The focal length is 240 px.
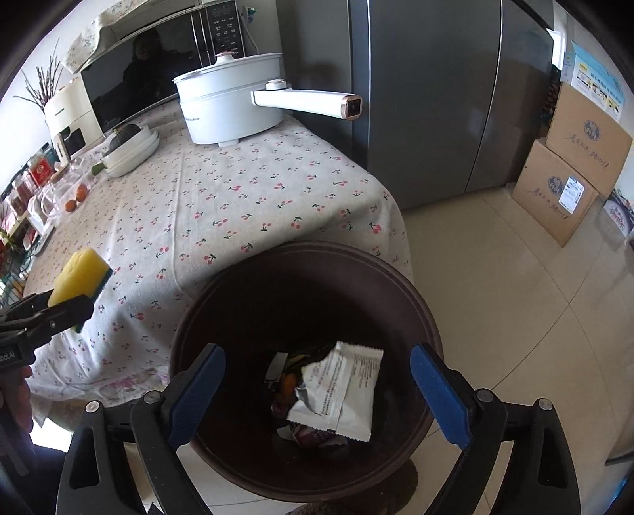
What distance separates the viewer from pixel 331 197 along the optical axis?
0.27 meters

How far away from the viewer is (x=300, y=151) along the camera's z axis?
359 millimetres

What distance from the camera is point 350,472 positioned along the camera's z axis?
0.552 feet

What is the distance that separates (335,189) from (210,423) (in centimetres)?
29.9

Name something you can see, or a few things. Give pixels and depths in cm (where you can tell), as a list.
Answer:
- microwave (151,75)
- white electric pot (232,103): 34.2 cm
- table (246,198): 28.5 cm
- floor (515,297): 51.2 cm
- tall grey refrigerator (428,99): 38.1 cm

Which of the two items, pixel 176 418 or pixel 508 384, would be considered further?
pixel 508 384

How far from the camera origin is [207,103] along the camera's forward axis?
32.9cm

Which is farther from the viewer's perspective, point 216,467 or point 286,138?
point 286,138

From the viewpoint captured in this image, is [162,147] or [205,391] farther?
[162,147]

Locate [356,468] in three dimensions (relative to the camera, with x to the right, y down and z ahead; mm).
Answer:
(35, 173, 171)

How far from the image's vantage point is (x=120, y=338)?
217 mm

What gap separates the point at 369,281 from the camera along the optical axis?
0.27 m

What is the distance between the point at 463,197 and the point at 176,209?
87.3 centimetres

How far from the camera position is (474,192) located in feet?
2.47

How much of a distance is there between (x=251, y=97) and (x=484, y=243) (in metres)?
0.72

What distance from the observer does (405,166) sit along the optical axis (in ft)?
1.69

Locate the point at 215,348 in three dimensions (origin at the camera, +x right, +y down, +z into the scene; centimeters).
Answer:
(-4.8, 3.3, 10.3)

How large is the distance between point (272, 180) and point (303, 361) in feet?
1.00
